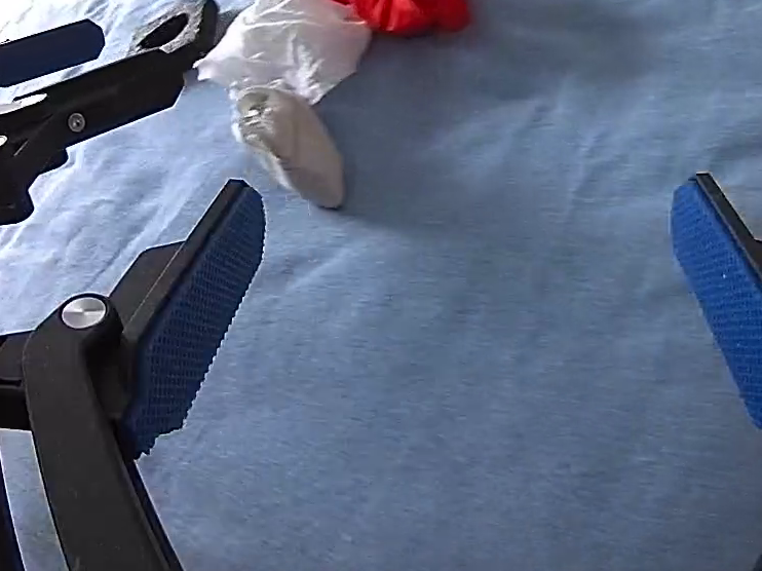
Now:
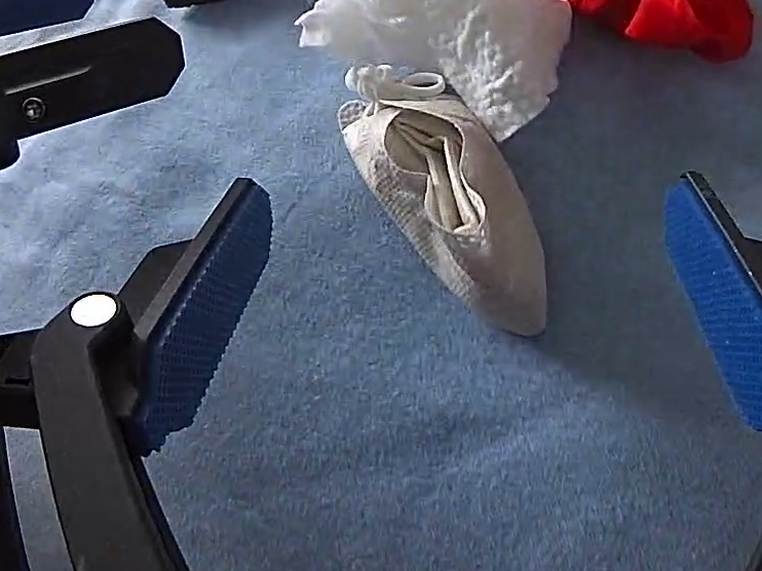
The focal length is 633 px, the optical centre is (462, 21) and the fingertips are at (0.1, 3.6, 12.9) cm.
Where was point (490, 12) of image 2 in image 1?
[300, 34]
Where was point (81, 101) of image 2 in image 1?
[109, 114]
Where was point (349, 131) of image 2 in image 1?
[230, 120]
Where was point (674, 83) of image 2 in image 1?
[436, 56]
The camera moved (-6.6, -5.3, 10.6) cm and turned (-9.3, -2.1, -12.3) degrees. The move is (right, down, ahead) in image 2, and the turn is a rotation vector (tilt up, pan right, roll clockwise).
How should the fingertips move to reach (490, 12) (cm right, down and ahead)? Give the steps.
Same point in image 1: (300, 34)
Lens distortion: small
Corrected for the turn = (300, 34) rotated by (9.3, 2.1, 12.3) degrees = (334, -101)
Disparity in x = 334 − 490 = -156 px
Pixels from centre = 334 − 462 = -128 px
Depth = (focal length × move right − pixels from centre × move ahead) / disparity = (633 × (-6.6) − (-128) × 10.6) / (-156) = (-4177.8 − (-1356.8)) / (-156) = -2821 / (-156) = 18.1 cm
Right of the camera = (x − centre x) × depth / focal length = (490 − 462) × 18.1 / 633 = 0.8 cm
Down from the camera = (y − centre y) × depth / focal length = (12 − 21) × 18.1 / 633 = -0.3 cm
Offset = (right, down, depth) − fingertips = (0.8, -0.3, 18.1) − (0.1, 3.6, 12.9) = (0.7, -3.9, 5.2) cm
Would closing now pinch that exact spot? no
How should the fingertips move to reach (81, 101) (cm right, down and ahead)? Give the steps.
Same point in image 1: (109, 114)
Lens distortion: too large to triangulate
Depth ≈ 11.3 cm
Right of the camera ≈ -7.9 cm
Down from the camera ≈ 1.6 cm
Offset = (right, down, depth) − fingertips = (-7.9, 1.6, 11.3) − (0.1, 3.6, 12.9) = (-8.0, -2.0, -1.6) cm
Would closing now pinch that exact spot? no
